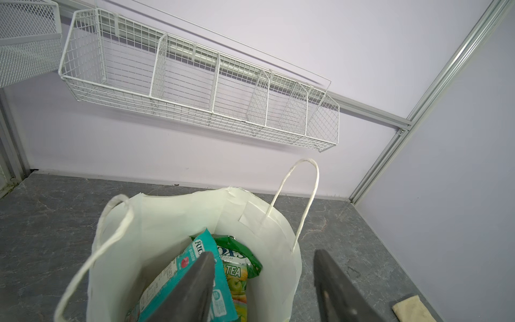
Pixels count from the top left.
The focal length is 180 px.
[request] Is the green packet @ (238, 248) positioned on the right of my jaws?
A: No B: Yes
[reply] A: No
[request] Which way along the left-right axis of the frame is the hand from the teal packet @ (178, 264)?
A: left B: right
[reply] B: right
